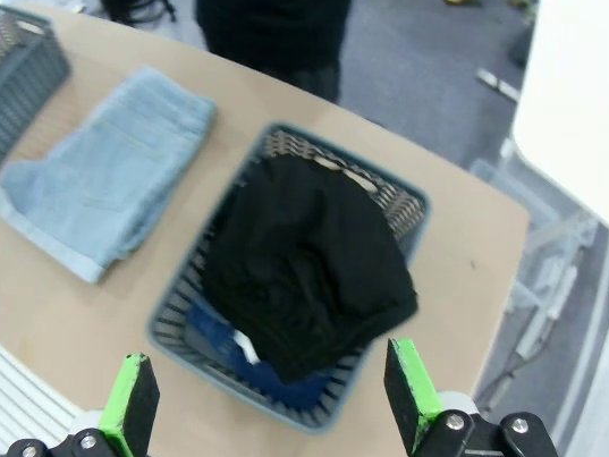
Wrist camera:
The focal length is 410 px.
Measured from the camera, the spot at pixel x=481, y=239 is 0.604 meters away.
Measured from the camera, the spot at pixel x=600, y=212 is 0.662 meters away.
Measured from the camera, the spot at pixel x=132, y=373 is 0.113 meters away.
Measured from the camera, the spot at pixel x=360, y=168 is 0.498 meters away.
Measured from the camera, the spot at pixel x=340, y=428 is 0.503 meters away.
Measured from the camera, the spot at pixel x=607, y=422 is 1.164 meters away.
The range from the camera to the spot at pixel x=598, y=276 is 1.591 meters.
